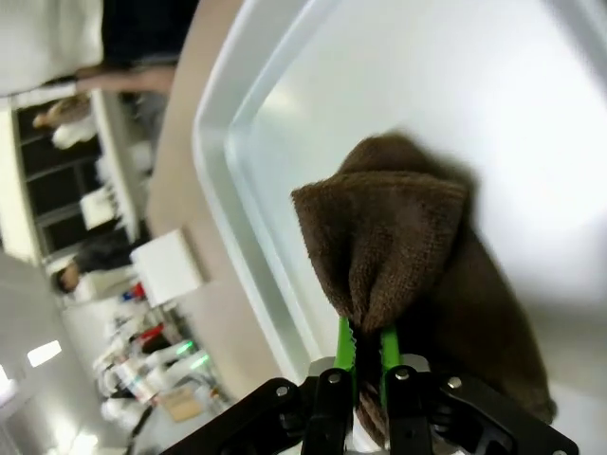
Q: camera to pixel (518, 94) distance pls
In centimetres, please.
A: Pixel (518, 94) appears at a camera distance of 9.0 cm.
Q: How far is the cloth seen at (398, 237) from where the picture was taken? In centimetres, please.
A: The cloth seen at (398, 237) appears at a camera distance of 12.2 cm.
Q: Depth of the tray seen at (275, 114) from the viewer? In centimetres, please.
A: From where the picture was taken, the tray seen at (275, 114) is about 21.3 cm away.
Q: What depth would a depth sensor at the camera report for pixel (190, 52)? In centimetres, please.
A: Pixel (190, 52) lies at roughly 29.8 cm from the camera.
Q: Where along the depth axis is pixel (77, 313), counting from the camera? In centimetres, please.
A: In this image, the depth of pixel (77, 313) is roughly 466.3 cm.
Q: What is the direct line distance between the tray seen at (275, 114) and the cloth seen at (398, 237)? In centimetres, please.
A: The actual distance between the tray seen at (275, 114) and the cloth seen at (398, 237) is close to 13.1 cm.
Q: How much distance separates the camera from pixel (406, 229)? In centimetres, please.
A: Pixel (406, 229) sits 12.0 cm from the camera.
